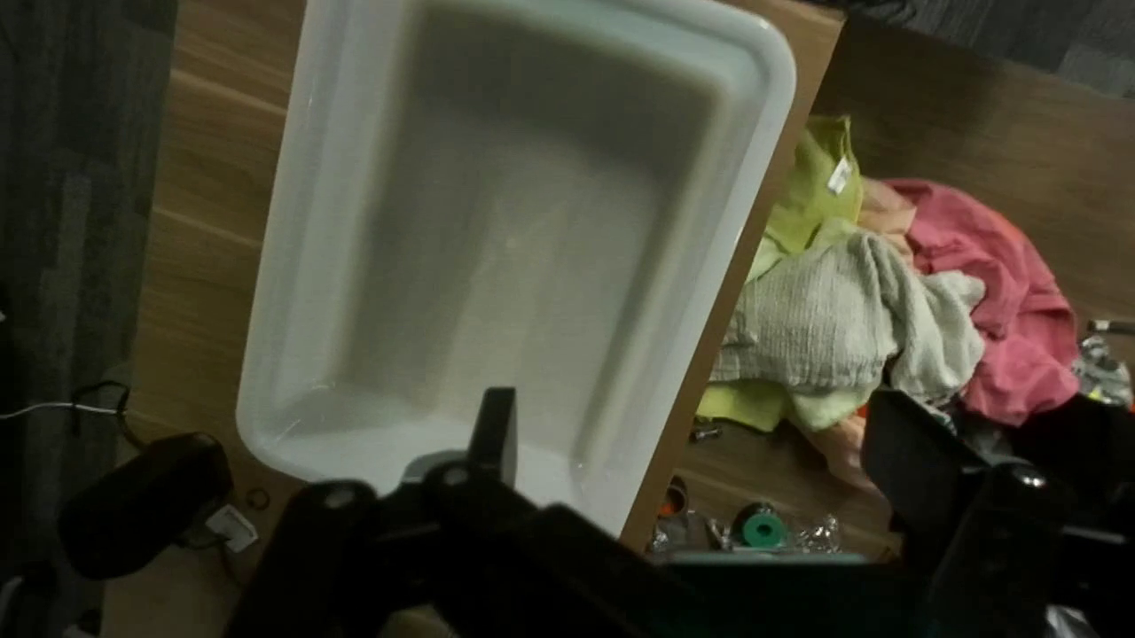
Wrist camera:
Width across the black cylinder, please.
Approximately 11.5 centimetres

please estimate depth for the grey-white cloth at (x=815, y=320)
Approximately 65.2 centimetres

